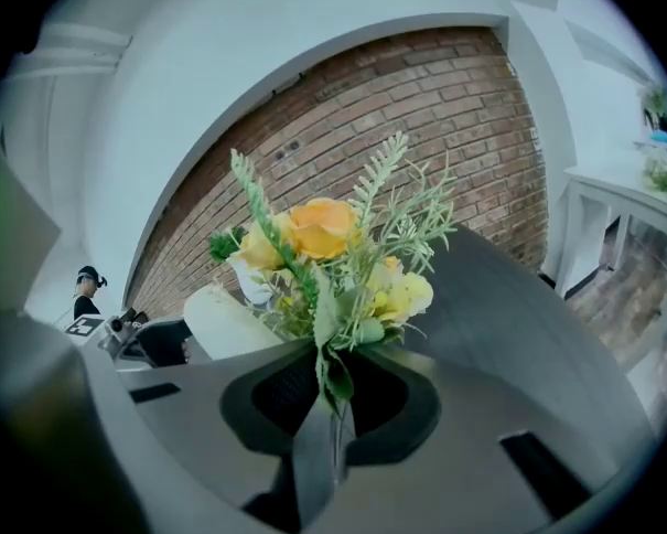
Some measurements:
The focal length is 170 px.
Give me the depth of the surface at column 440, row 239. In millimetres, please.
384 millimetres
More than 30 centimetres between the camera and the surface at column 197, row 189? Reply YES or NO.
YES
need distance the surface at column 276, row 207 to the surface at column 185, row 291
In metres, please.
1.171 metres
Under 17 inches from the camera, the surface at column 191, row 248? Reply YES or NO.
NO
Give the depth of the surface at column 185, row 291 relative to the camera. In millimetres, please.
1115 millimetres
